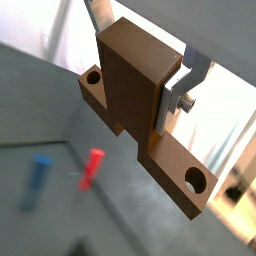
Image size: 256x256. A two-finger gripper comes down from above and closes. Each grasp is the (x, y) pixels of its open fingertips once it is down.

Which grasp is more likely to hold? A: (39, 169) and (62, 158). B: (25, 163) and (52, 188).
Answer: B

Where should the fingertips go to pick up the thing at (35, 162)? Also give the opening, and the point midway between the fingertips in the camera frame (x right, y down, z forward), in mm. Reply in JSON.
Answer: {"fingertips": [[31, 165], [47, 186]], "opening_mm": 49, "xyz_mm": [-169, 69, 306]}

